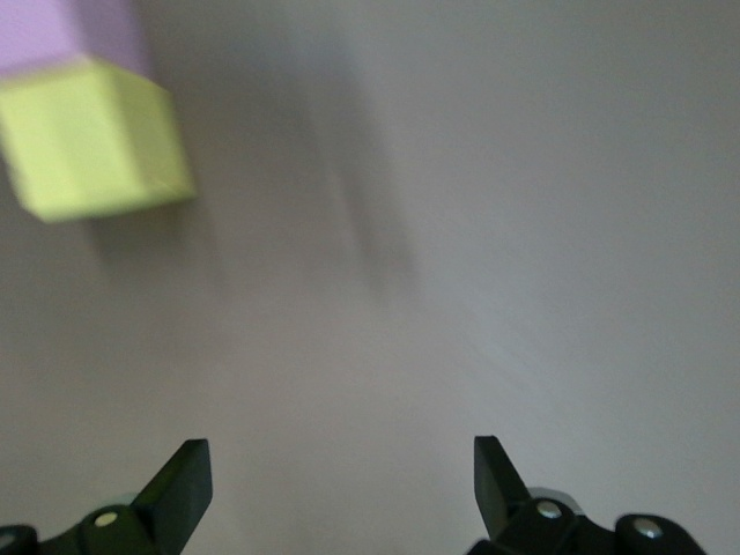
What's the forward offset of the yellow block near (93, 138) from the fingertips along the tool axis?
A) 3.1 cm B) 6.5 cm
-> B) 6.5 cm
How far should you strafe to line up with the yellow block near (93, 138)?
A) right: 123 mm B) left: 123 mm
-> B) left: 123 mm
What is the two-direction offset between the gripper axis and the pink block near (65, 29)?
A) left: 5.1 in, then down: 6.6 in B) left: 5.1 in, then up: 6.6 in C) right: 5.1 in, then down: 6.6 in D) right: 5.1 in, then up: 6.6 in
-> B) left: 5.1 in, then up: 6.6 in
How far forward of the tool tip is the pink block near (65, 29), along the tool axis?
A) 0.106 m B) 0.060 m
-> B) 0.060 m
